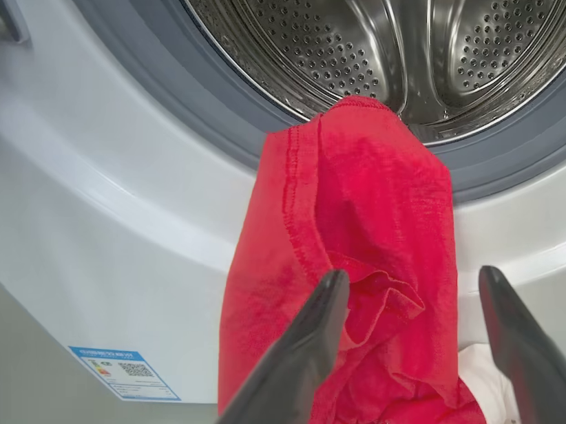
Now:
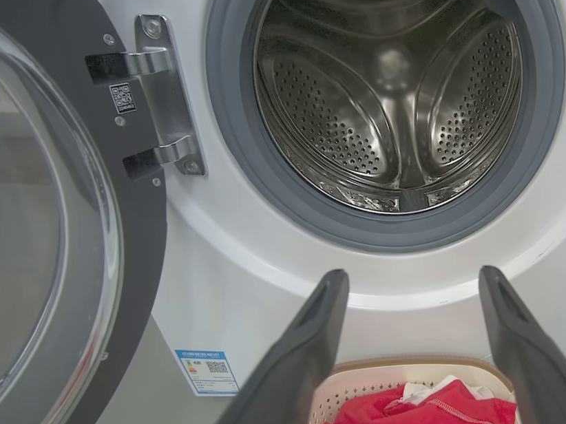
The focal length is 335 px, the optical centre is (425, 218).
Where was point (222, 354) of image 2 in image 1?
[136, 355]
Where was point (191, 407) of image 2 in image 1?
[116, 413]
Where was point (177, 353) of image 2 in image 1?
[75, 351]
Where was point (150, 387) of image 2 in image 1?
[72, 382]
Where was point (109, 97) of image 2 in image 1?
out of view
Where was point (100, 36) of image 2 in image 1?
out of view
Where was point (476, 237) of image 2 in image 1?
[535, 188]
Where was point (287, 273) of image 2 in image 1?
[209, 241]
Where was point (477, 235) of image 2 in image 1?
[538, 186]
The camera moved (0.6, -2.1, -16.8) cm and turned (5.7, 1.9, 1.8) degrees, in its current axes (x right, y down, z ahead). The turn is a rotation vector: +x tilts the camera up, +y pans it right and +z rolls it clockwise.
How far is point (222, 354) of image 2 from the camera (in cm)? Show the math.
Match in image 1: (136, 355)
Lens distortion: too large to triangulate
Estimated depth: about 43.4 cm
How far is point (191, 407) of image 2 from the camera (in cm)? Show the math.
Match in image 1: (116, 413)
Lens distortion: too large to triangulate
Estimated depth: about 48.7 cm
